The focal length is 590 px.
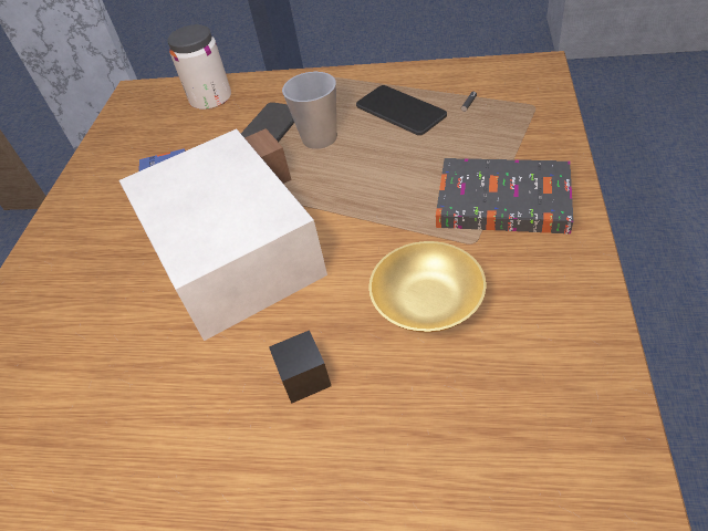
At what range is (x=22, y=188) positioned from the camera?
2.159m

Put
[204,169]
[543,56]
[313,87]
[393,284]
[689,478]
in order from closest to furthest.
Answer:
[393,284]
[204,169]
[313,87]
[543,56]
[689,478]

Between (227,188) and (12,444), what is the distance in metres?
0.375

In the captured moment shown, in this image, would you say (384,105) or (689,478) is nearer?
(384,105)

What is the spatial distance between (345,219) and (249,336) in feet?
0.718

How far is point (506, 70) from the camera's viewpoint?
40.11 inches

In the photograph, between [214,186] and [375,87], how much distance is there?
0.412 m

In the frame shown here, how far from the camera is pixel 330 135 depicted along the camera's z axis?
3.035 ft

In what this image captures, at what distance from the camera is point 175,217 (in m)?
0.718

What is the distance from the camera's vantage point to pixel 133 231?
34.03 inches

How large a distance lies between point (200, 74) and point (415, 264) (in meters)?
0.533

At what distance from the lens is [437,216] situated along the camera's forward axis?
77.4 centimetres

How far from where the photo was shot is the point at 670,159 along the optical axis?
6.486 feet

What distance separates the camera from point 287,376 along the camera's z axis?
61.1 centimetres

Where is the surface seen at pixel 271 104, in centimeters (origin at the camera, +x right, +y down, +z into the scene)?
(-14.2, -27.7, 102.4)

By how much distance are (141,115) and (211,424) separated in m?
0.660

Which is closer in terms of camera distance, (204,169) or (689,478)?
(204,169)

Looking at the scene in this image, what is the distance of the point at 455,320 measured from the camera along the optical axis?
0.674 metres

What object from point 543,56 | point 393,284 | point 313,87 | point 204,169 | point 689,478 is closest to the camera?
point 393,284

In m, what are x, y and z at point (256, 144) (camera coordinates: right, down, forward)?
(-0.142, -0.176, 0.863)

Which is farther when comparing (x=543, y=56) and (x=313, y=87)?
(x=543, y=56)

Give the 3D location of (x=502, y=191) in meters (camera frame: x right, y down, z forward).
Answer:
(0.197, -0.097, 0.786)

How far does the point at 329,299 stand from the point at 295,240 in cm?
9.1
